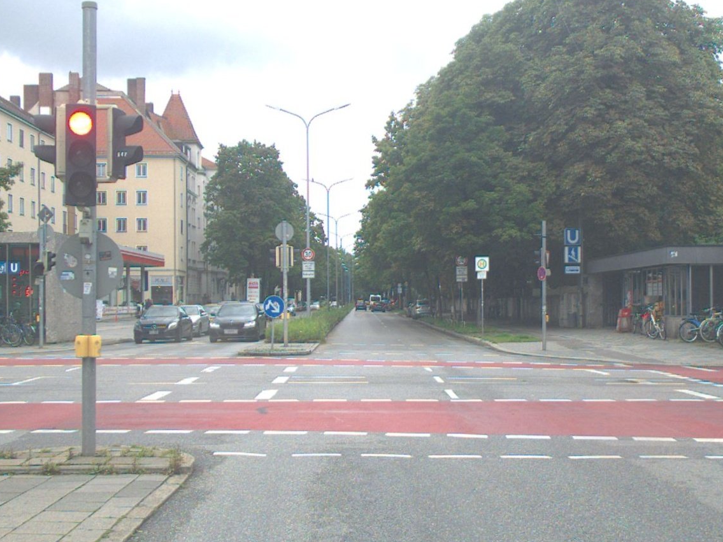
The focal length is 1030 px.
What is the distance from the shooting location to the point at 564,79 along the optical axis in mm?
46436

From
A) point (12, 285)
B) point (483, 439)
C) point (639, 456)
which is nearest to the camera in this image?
point (639, 456)

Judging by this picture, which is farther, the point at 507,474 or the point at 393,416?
the point at 393,416

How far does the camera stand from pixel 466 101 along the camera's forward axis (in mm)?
47737

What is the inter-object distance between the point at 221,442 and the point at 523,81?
135 feet

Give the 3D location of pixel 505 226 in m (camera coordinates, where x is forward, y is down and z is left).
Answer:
(46.75, -1.93, -6.57)

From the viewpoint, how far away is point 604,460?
984 centimetres

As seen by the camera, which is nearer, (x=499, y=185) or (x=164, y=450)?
(x=164, y=450)

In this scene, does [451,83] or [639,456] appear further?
[451,83]

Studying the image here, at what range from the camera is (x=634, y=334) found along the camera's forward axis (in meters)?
38.2

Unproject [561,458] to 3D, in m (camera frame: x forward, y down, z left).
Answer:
(10.17, 1.79, -2.00)

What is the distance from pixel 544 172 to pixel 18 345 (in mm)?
25195

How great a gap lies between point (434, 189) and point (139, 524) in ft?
133

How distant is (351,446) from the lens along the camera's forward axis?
10.7 m

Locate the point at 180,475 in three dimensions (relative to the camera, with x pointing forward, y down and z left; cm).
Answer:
(874, 166, 153)

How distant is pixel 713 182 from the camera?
157ft

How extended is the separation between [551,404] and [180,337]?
27.0m

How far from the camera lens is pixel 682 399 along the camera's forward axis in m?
15.7

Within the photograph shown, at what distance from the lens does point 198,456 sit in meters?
9.72

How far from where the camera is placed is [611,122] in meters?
46.5

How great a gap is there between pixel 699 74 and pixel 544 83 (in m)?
7.18

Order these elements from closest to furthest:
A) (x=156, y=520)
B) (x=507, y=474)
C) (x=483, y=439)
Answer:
(x=156, y=520) < (x=507, y=474) < (x=483, y=439)

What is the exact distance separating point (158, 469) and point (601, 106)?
39.8 metres
